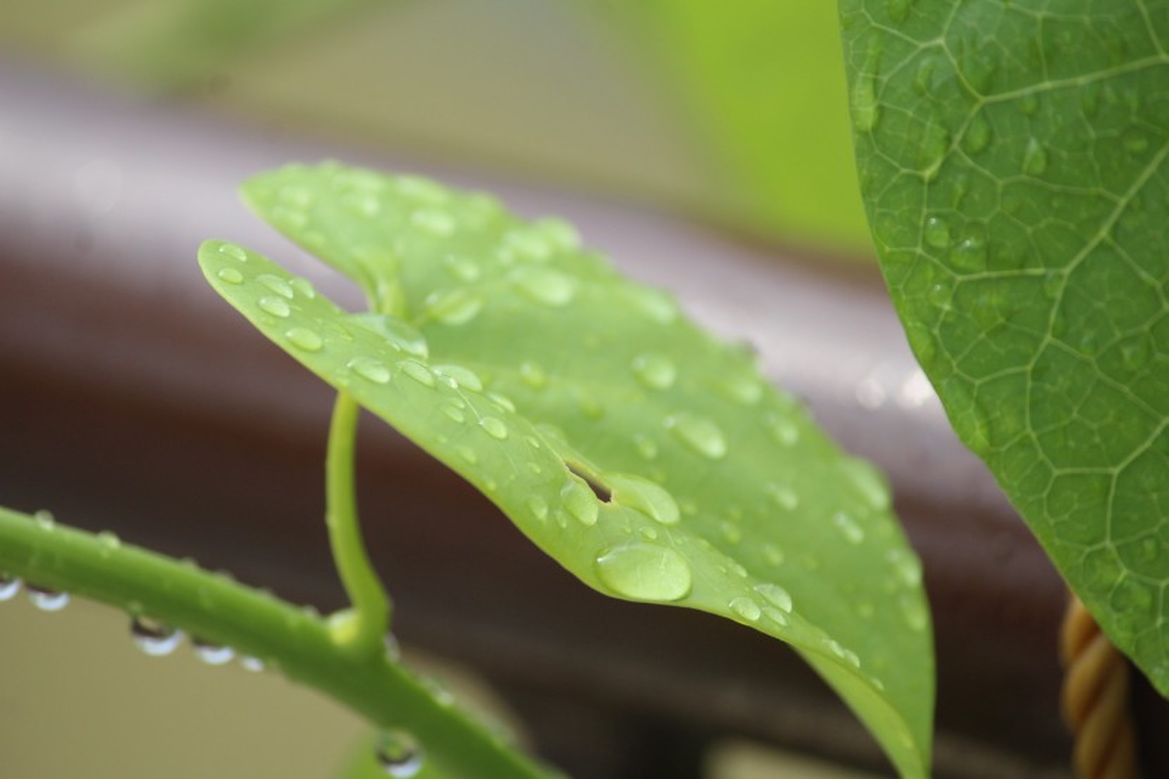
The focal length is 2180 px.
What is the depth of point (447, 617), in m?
0.227
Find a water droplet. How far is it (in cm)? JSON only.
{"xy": [645, 572], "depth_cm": 13.2}
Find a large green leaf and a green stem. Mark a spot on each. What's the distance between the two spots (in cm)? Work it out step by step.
Large green leaf: pixel (600, 424), depth: about 16.1 cm
Green stem: pixel (348, 538), depth: about 16.0 cm
Gap across the image: about 2.0 cm
Depth gap = 16.1 - 16.0 = 0.1 cm
Straight-line distance = sqrt(gap across the image^2 + depth gap^2) = sqrt(2.0^2 + 0.1^2) = 2.0 cm
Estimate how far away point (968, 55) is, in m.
0.133
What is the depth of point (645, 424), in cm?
16.4
